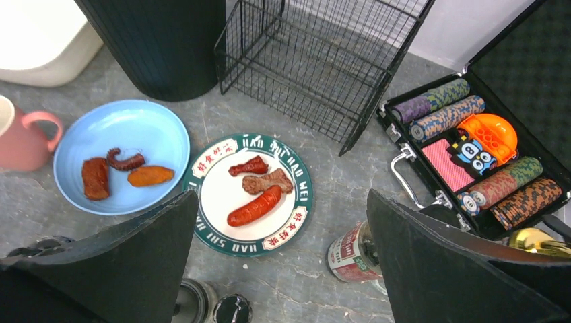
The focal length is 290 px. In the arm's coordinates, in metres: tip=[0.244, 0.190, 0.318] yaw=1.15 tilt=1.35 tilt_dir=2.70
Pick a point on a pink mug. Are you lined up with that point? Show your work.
Pink mug: pixel (20, 138)
Spot straight below the gripper: (265, 268)
Gap right in the image ≈ -0.338 m
Gap up in the image ≈ 0.151 m
Image right, in the arm's axes = (cos(yaw), sin(yaw)) = (cos(1.15), sin(1.15)) = (0.408, 0.913)
Image up, in the arm's axes = (-sin(yaw), cos(yaw)) = (-0.913, 0.408)
Move = gap right · image right + gap up · image up = -0.338 · (0.408, 0.913) + 0.151 · (-0.913, 0.408) = (-0.276, -0.247) m
Goal = tip + move = (0.244, 0.190) + (-0.276, -0.247) = (-0.032, -0.057) m
Distance to move = √((-0.276)² + (-0.247)²) = 0.370 m
Lined up (within 0.02 m)? 0.370 ≥ 0.02, so no
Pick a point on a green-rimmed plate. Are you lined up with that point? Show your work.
Green-rimmed plate: pixel (219, 195)
Spot straight below the gripper: (265, 268)
Gap right in the image ≈ -0.076 m
Gap up in the image ≈ 0.107 m
Image right, in the arm's axes = (cos(yaw), sin(yaw)) = (cos(1.15), sin(1.15)) = (0.408, 0.913)
Image up, in the arm's axes = (-sin(yaw), cos(yaw)) = (-0.913, 0.408)
Move = gap right · image right + gap up · image up = -0.076 · (0.408, 0.913) + 0.107 · (-0.913, 0.408) = (-0.129, -0.026) m
Goal = tip + move = (0.244, 0.190) + (-0.129, -0.026) = (0.115, 0.164) m
Distance to move = √((-0.129)² + (-0.026)²) = 0.132 m
Lined up (within 0.02 m)? 0.132 ≥ 0.02, so no
